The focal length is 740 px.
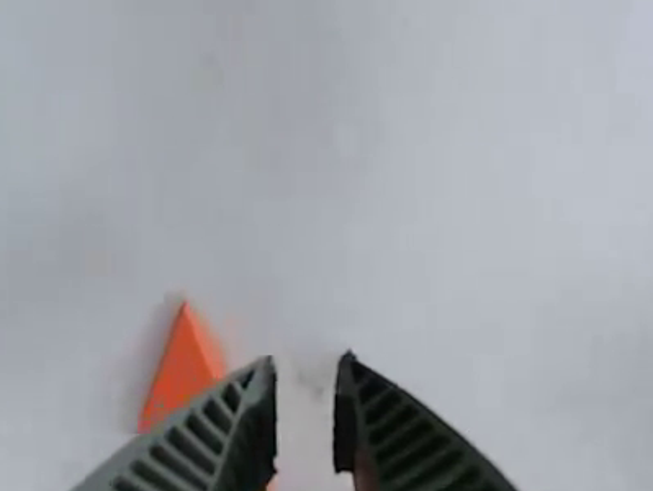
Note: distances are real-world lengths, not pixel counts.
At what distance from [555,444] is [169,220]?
11.1 centimetres

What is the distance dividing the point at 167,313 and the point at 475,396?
0.080m

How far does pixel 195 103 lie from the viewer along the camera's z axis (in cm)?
18.8

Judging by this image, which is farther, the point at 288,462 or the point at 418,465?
the point at 288,462

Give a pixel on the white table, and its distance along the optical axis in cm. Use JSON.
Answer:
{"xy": [486, 103], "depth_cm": 18.3}

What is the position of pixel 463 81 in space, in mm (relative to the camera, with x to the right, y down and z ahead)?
(34, -41, 183)

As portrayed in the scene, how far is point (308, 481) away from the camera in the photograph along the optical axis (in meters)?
0.186

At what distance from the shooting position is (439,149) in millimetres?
184

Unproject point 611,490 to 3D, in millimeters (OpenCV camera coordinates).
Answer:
(69, 60, 181)

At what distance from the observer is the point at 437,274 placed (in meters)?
0.184

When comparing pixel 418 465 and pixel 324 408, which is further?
pixel 324 408

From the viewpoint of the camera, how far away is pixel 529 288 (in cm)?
18.2

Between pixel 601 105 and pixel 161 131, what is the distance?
10.9 cm

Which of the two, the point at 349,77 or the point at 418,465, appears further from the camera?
the point at 349,77

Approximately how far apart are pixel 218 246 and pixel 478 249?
6.5cm

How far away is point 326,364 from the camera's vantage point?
0.609ft

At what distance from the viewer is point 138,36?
18.8 centimetres

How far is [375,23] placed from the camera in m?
0.185
